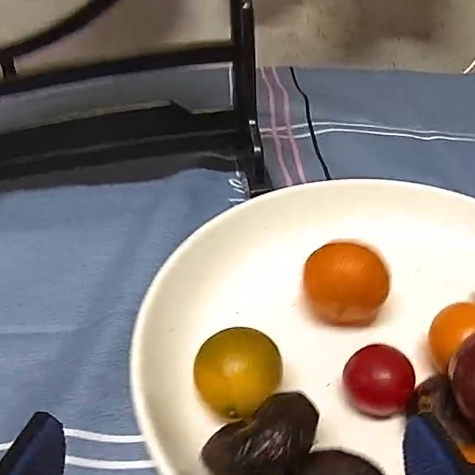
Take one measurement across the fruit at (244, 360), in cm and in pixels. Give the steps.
Physical size ≈ 3.7 cm
Edge pixels: (206, 402), (267, 336)
Size in pixels = √((267 − 206)² + (402 − 336)²) = 90 px
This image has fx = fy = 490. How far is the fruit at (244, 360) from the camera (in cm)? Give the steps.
Distance = focal length × physical size ÷ size in pixels = 490 × 3.7 ÷ 90 = 20.1 cm
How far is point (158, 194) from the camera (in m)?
0.362
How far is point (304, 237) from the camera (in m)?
0.288
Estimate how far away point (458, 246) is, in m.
0.279
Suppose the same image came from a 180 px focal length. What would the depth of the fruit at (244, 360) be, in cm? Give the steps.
Distance = focal length × physical size ÷ size in pixels = 180 × 3.7 ÷ 90 = 7.4 cm
